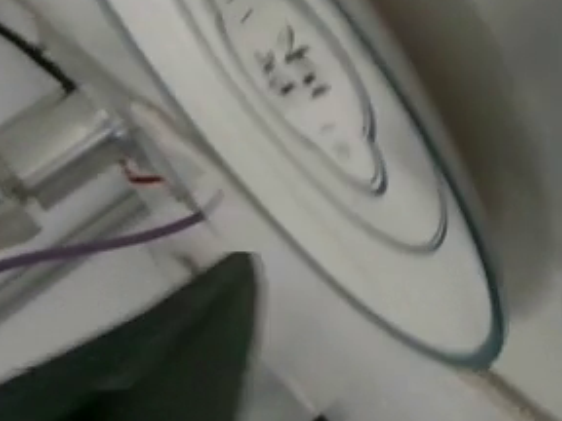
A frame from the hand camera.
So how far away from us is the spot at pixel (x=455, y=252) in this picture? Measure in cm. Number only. 17.1
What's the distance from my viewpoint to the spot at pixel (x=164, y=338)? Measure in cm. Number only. 10.6
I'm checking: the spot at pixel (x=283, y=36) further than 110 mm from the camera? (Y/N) Y
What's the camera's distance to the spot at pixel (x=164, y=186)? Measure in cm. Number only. 53.0
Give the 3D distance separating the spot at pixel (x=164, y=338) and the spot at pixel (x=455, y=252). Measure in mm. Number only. 85
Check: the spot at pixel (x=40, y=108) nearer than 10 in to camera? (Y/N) N
